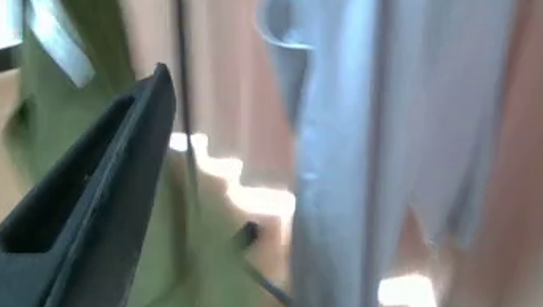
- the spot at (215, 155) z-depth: 1379mm
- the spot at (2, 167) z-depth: 1505mm
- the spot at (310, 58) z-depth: 430mm
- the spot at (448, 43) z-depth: 545mm
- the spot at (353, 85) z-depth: 427mm
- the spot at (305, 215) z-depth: 508mm
